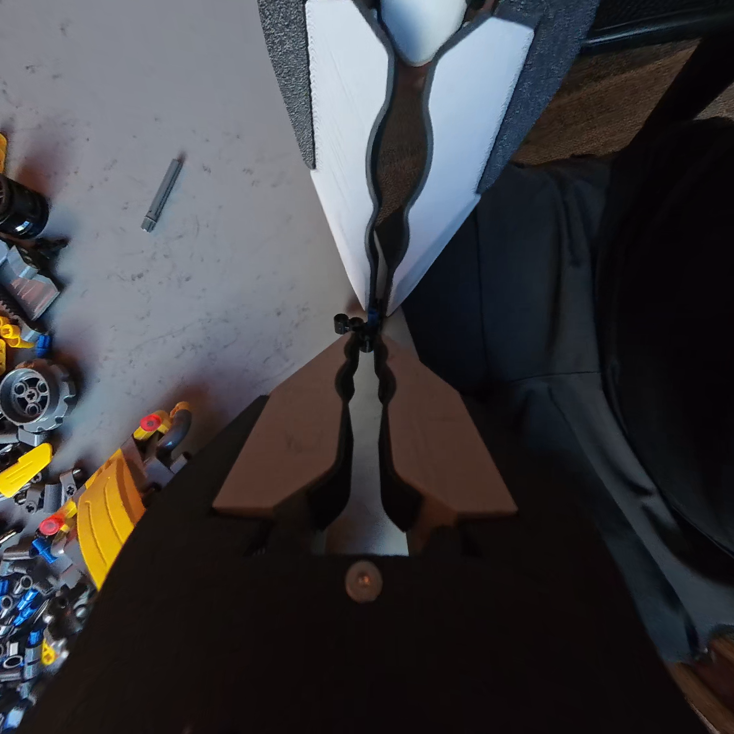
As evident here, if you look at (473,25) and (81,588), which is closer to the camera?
(473,25)

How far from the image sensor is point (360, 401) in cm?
16.4

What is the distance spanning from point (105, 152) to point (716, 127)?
0.415 m

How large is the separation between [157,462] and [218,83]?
0.207m

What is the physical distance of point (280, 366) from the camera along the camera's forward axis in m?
0.169

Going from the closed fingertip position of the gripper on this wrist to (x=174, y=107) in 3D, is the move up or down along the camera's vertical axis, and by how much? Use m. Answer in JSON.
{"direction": "up", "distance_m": 0.133}

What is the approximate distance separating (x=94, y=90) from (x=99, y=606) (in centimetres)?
26.6

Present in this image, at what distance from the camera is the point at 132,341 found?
0.576 feet

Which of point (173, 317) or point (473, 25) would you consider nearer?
point (473, 25)

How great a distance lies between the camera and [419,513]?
68 mm

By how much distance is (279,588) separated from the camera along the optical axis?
49mm

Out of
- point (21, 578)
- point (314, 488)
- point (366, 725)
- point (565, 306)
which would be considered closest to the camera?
point (366, 725)

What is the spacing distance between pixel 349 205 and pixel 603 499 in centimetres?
27.7

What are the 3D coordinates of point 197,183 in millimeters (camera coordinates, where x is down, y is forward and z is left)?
(-104, 174, 96)

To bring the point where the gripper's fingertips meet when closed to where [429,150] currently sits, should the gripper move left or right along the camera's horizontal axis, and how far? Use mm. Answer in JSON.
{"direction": "right", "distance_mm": 21}

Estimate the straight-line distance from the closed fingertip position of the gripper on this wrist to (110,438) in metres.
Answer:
0.157

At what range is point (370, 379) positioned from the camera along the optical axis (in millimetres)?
164

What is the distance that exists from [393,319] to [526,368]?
0.164 metres

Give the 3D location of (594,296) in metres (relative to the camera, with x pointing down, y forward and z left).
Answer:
(-0.053, 0.233, -0.172)

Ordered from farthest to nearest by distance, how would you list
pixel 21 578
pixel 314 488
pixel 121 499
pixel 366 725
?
pixel 21 578 > pixel 121 499 > pixel 314 488 > pixel 366 725

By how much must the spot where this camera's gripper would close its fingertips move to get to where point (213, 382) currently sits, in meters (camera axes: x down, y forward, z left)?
(0.024, 0.019, 0.085)

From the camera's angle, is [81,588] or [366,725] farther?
[81,588]

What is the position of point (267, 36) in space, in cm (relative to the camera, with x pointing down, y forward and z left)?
(-9.8, 9.1, 2.9)

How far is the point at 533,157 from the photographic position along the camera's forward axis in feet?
2.664

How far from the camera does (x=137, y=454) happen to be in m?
0.144

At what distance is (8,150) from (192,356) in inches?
6.70

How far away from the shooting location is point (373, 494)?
16.3 cm
